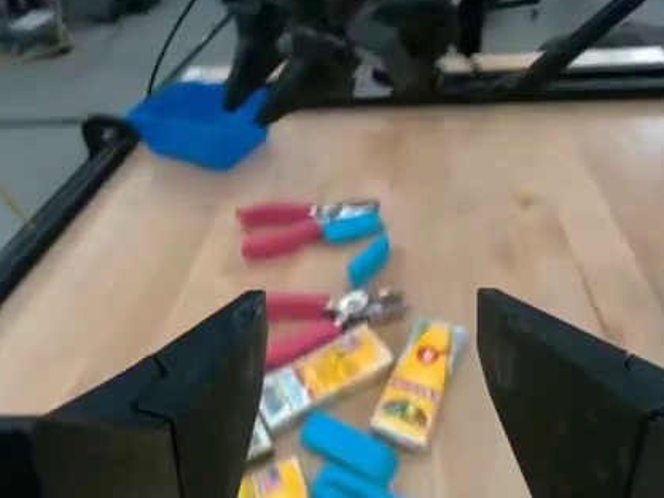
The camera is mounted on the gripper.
<question>What gripper opening do I need for the light-blue eraser @ (x=333, y=439)? Use mm.</question>
<answer>I'd estimate 21 millimetres.</answer>
<question>How wide should I open the fingers to get around the yellow pack @ (x=403, y=419)? Use mm.</question>
<answer>It measures about 32 millimetres.</answer>
<question>In the real world, how long is the light-blue eraser @ (x=333, y=439)? Use mm.</question>
<answer>59 millimetres.</answer>
